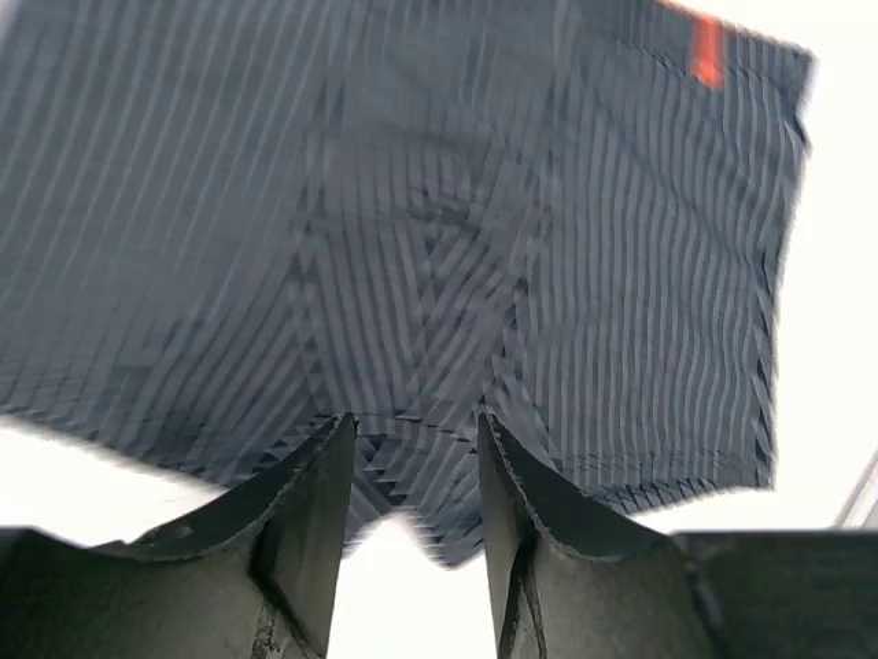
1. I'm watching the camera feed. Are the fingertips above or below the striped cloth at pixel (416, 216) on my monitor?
In the photo, the fingertips are below the striped cloth at pixel (416, 216).
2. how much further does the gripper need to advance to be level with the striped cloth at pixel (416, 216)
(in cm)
9.8 centimetres more.
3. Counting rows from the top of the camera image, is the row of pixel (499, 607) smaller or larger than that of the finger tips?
The row number is larger for pixel (499, 607).
